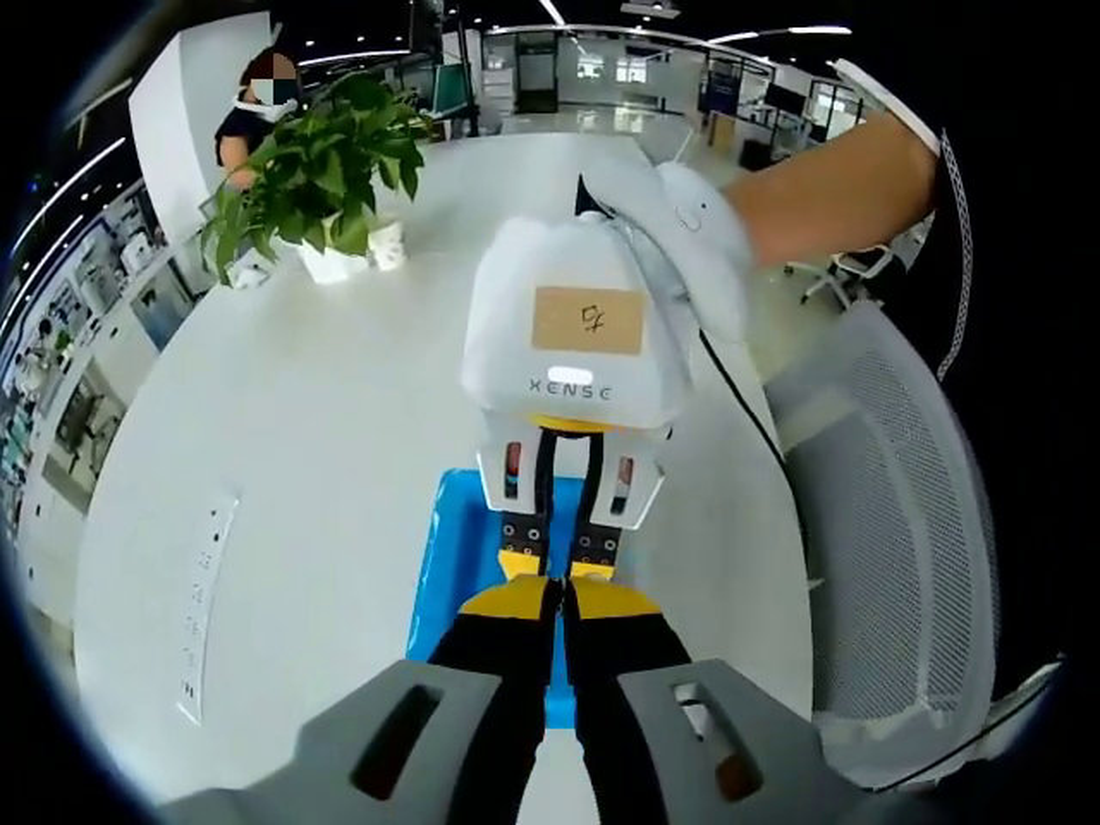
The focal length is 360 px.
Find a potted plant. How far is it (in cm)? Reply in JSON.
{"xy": [322, 158], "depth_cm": 29.2}
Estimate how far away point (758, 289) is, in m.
1.766
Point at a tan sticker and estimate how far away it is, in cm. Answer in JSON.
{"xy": [574, 318], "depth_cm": 8.0}
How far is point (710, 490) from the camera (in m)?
0.295
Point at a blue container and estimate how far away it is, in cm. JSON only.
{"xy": [459, 566], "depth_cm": 25.2}
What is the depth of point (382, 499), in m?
0.289
